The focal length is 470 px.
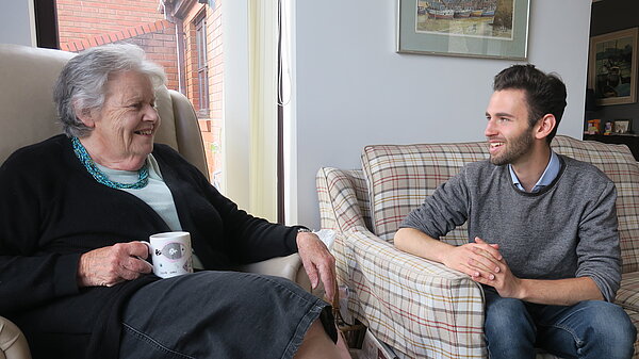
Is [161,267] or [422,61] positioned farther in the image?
[422,61]

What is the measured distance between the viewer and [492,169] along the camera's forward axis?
142 cm

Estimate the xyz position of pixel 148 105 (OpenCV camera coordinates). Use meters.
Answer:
(-0.46, -0.20, 1.27)

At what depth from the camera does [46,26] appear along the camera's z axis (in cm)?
197

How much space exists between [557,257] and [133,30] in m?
1.95

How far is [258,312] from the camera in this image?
0.93 m

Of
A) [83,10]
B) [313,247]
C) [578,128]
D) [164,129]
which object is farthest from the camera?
[578,128]

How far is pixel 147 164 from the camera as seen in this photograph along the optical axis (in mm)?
1355

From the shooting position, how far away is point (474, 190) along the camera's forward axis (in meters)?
1.39

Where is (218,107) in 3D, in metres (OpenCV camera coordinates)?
(-0.47, -0.33, 2.17)

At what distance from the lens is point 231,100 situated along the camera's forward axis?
6.83 ft

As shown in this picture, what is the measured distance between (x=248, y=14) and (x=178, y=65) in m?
0.45

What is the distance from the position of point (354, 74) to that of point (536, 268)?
3.47ft

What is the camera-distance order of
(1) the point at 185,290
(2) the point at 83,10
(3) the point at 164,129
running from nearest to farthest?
(1) the point at 185,290 → (3) the point at 164,129 → (2) the point at 83,10

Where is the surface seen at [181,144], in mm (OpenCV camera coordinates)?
(-478, -122, 1630)

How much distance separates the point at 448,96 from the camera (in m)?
2.17

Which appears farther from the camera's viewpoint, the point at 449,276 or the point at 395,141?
the point at 395,141

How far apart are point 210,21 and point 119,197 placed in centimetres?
126

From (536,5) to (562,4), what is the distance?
166 mm

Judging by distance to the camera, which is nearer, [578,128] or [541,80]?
[541,80]

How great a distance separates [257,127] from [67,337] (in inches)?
52.3

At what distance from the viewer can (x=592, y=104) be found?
5230 millimetres

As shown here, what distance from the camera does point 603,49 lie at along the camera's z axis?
5324 millimetres
